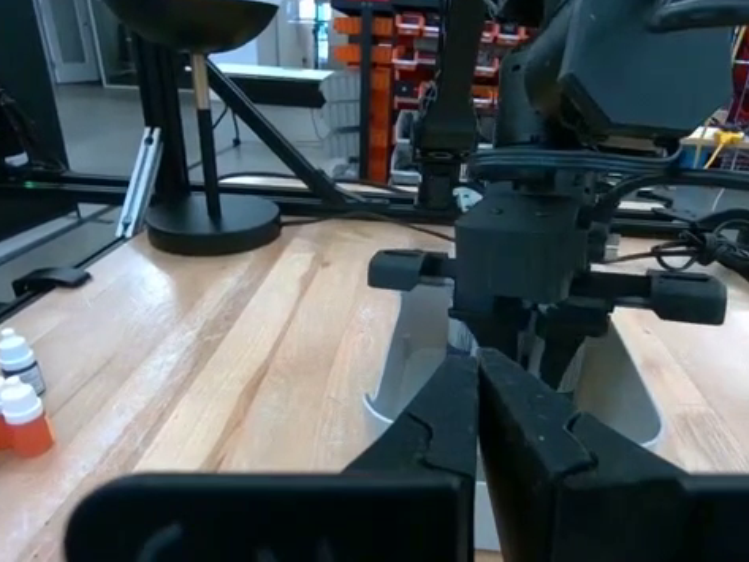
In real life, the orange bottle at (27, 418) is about 4.8cm long.
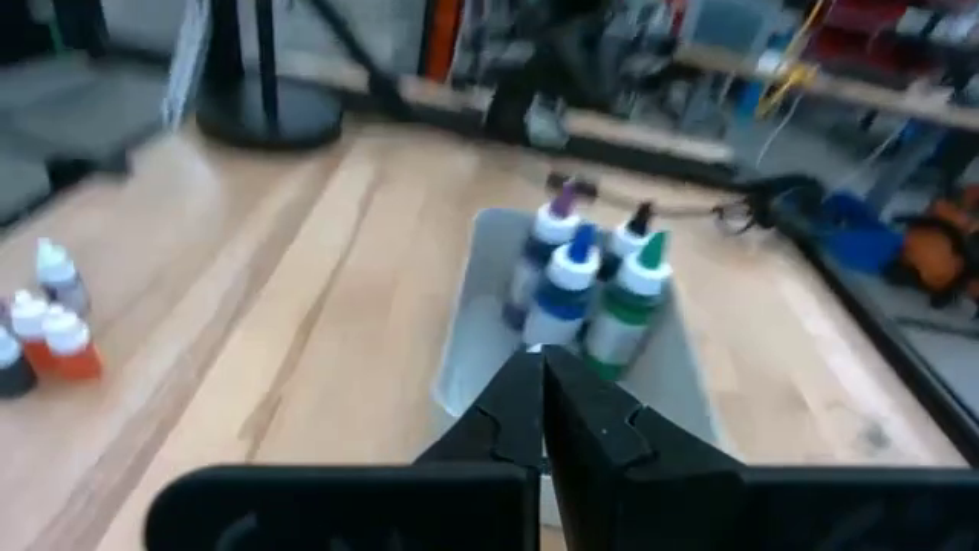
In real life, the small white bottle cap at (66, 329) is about 2.7cm long.
